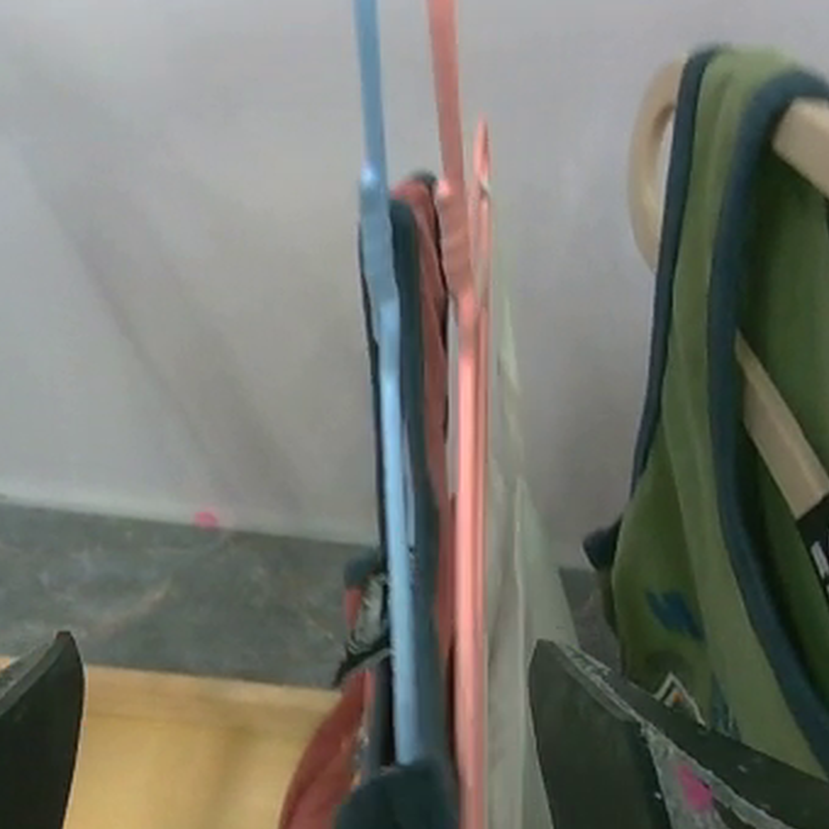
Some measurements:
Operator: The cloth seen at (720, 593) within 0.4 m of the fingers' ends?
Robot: Yes
